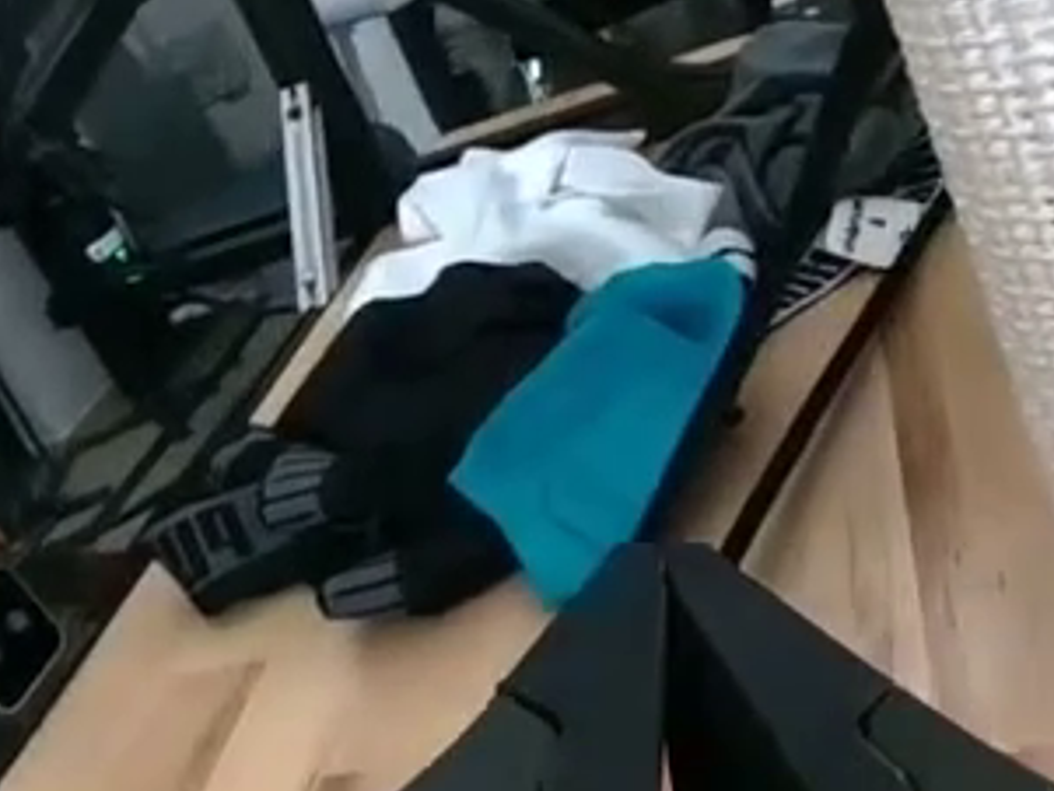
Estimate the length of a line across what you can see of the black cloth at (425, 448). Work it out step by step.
Real size ~ 15.4 cm
Opposite edges: (303, 578), (575, 292)
Apparent size = sqrt((575 - 303)**2 + (578 - 292)**2) = 395 px
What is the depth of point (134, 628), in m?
0.457
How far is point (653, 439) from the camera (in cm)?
38.0
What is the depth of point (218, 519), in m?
0.422
